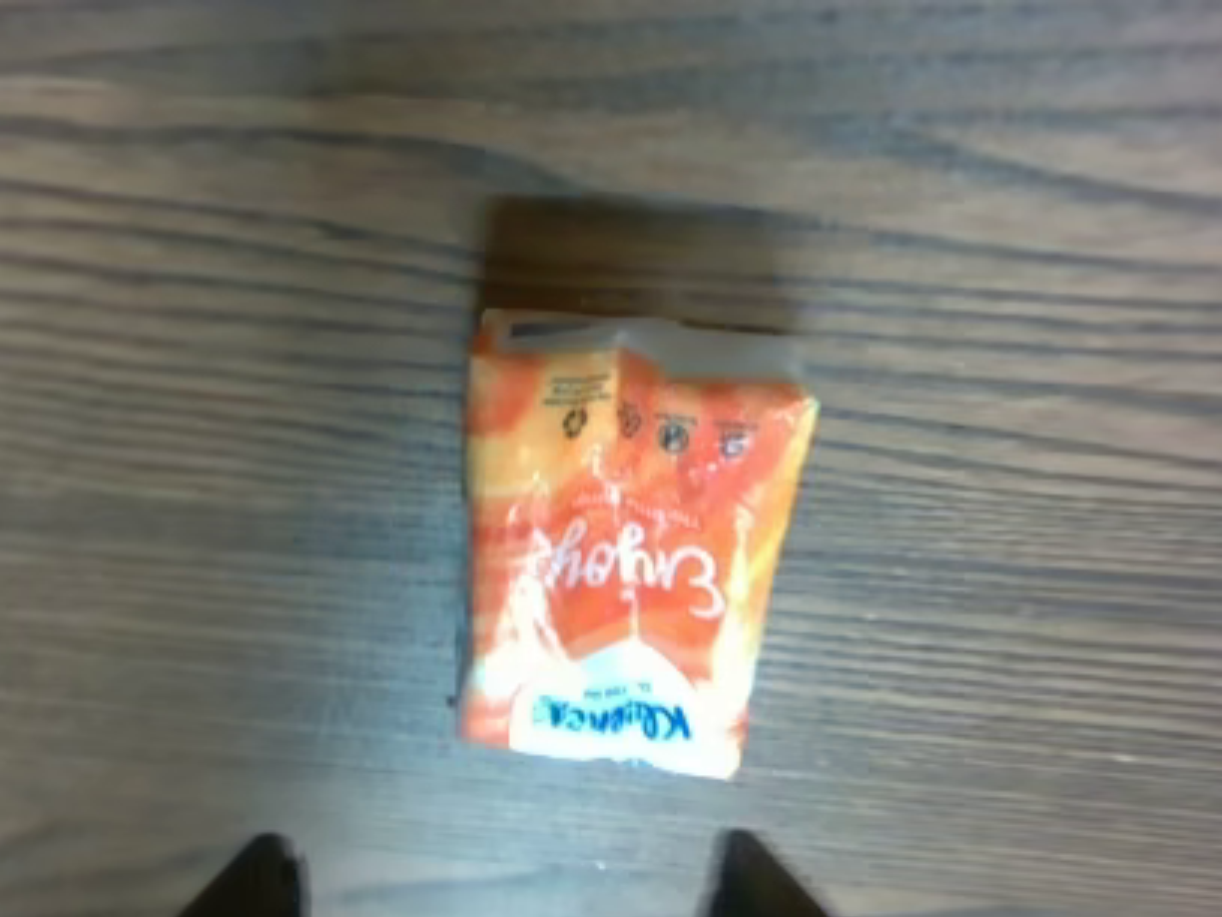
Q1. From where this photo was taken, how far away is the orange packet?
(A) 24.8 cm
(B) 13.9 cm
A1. (B) 13.9 cm

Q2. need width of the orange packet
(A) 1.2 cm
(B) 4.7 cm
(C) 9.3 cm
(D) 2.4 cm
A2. (B) 4.7 cm

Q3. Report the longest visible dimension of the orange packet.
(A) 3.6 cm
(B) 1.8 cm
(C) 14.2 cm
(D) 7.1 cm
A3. (D) 7.1 cm

